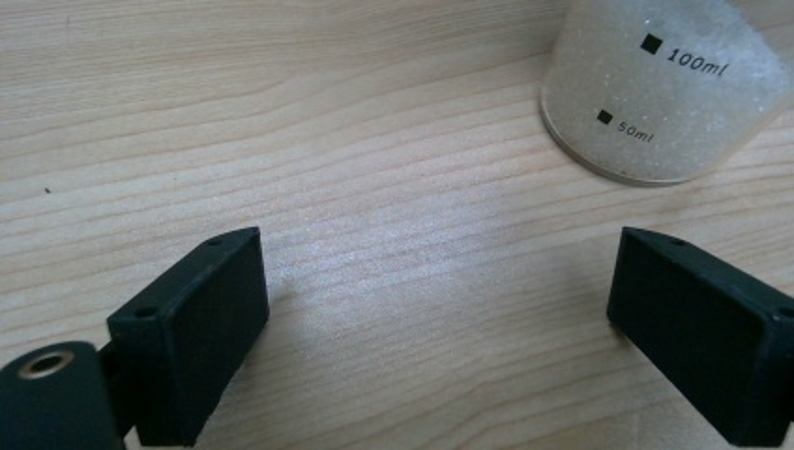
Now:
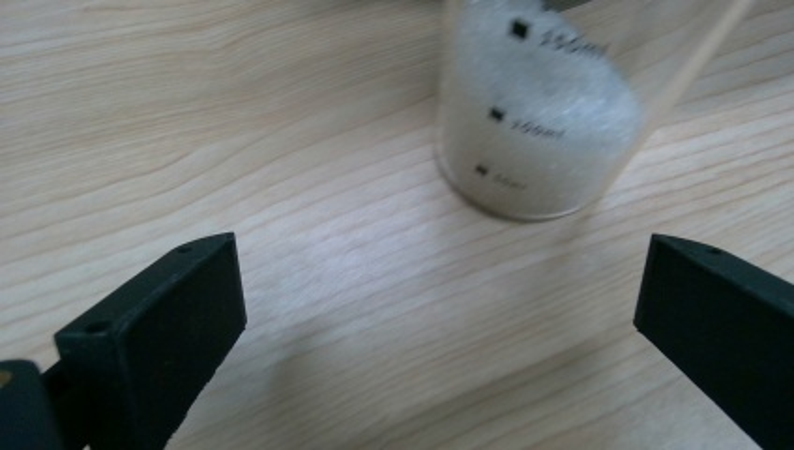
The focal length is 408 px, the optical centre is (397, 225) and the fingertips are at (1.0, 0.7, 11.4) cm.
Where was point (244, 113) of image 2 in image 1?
[341, 50]
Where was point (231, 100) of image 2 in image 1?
[328, 37]
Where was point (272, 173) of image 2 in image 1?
[368, 109]
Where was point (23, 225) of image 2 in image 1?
[114, 129]
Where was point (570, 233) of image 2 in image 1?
[679, 202]
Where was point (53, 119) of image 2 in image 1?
[151, 36]
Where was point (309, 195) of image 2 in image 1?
[405, 134]
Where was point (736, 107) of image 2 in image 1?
out of view
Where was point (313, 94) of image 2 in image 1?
[413, 40]
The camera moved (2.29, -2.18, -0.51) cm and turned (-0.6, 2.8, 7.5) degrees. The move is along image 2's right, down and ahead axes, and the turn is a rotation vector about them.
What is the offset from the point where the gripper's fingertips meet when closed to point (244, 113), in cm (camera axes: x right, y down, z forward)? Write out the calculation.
Same point in image 1: (341, 50)
Lens distortion: small
Without the rotation = (341, 50) rotated by (0.6, -2.8, -7.5) degrees = (297, 54)
Disparity in y = 54 - 113 = -59 px
Pixels from centre = 54 - 225 = -171 px
Depth = (focal length * move down - pixels from centre * move ahead) / disparity = (408 * (-2.18) - (-171) * (-0.51)) / (-59) = (-889.44 - 87.21) / (-59) = -976.65 / (-59) = 16.6 cm
Right of the camera = (x - centre x) * depth / focal length = (244 - 397) * 16.6 / 408 = -6.2 cm
Down from the camera = (y - centre y) * depth / focal length = (113 - 225) * 16.6 / 408 = -4.6 cm
Offset = (right, down, depth) - fingertips = (-6.2, -4.6, 16.6) - (1.0, 0.7, 11.4) = (-7.2, -5.3, 5.2) cm
Between the fingers? no
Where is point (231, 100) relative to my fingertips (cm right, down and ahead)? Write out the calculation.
Same point in image 1: (328, 37)
Lens distortion: small
Without the rotation = (328, 37) rotated by (0.6, -2.8, -7.5) degrees = (282, 42)
Disparity in y = 42 - 100 = -58 px
Pixels from centre = 42 - 225 = -183 px
Depth = (focal length * move down - pixels from centre * move ahead) / disparity = (408 * (-2.18) - (-183) * (-0.51)) / (-58) = (-889.44 - 93.33) / (-58) = -982.77 / (-58) = 16.9 cm
Right of the camera = (x - centre x) * depth / focal length = (231 - 397) * 16.9 / 408 = -6.9 cm
Down from the camera = (y - centre y) * depth / focal length = (100 - 225) * 16.9 / 408 = -5.2 cm
Offset = (right, down, depth) - fingertips = (-6.9, -5.2, 16.9) - (1.0, 0.7, 11.4) = (-7.9, -5.9, 5.5) cm
Between the fingers? no
